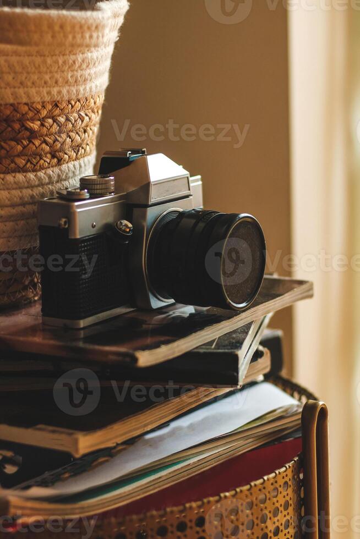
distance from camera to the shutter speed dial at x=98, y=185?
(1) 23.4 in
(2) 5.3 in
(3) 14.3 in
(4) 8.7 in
(1)
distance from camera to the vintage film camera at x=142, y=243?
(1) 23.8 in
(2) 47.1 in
(1)
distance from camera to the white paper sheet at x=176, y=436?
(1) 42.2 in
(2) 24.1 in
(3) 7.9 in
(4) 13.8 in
(2)
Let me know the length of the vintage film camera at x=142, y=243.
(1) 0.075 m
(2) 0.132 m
(2)
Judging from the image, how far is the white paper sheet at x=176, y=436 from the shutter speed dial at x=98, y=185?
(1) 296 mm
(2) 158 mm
(2)
